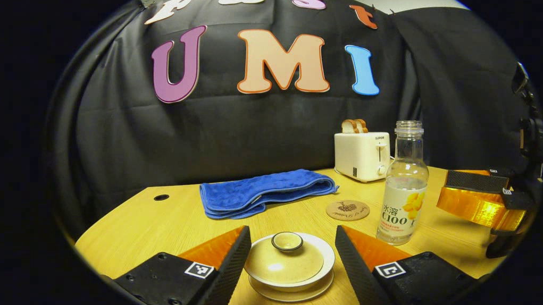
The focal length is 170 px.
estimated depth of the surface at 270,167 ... 62.4 centimetres.
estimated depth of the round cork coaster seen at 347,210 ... 30.1 centimetres.
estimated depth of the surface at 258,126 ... 59.0 centimetres.
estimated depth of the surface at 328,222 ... 27.4 centimetres.
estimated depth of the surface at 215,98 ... 55.1 centimetres.
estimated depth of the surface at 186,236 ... 25.0 centimetres.
